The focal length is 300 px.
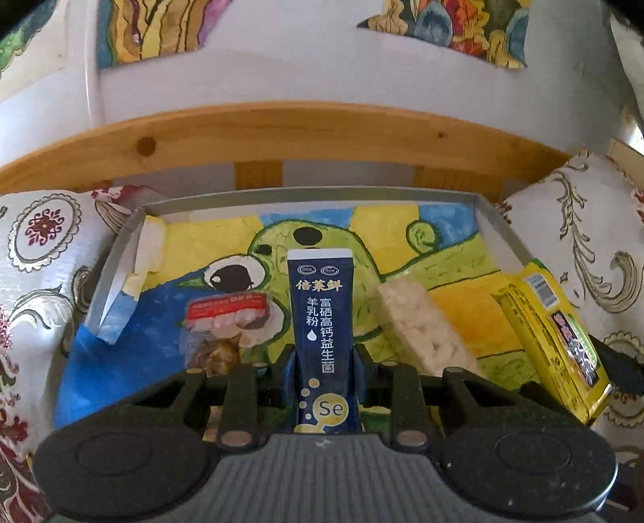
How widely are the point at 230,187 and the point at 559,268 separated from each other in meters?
0.317

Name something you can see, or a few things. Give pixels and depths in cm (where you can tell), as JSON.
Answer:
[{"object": "floral cloth", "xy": [36, 258]}, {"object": "red label", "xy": [227, 306], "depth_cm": 21.0}, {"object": "wooden rail", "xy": [282, 133], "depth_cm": 24.4}, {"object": "dark blue stick sachet", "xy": [322, 322], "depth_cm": 11.6}, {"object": "white rice-cracker bar", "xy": [423, 326], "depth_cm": 17.8}, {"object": "grey tray", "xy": [314, 195], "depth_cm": 27.3}]

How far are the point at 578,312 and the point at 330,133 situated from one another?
0.274 m

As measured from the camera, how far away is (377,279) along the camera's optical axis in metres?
0.240

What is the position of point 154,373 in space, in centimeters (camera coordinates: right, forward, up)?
(-11.6, 17.2, -6.4)

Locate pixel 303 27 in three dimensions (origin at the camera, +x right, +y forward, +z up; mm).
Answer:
(-22, 229, 263)

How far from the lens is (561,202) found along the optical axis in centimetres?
21.9

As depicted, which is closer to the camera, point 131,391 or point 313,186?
point 131,391

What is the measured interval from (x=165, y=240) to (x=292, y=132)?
15.3 centimetres

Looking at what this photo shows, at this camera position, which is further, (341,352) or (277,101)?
(277,101)

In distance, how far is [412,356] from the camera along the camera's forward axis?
0.169 metres

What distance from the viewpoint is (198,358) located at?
0.173 meters

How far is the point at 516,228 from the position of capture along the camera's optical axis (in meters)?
0.248

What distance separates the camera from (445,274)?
248mm

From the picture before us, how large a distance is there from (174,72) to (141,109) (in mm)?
57

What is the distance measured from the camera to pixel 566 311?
0.444ft

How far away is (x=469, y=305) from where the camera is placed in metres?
0.224
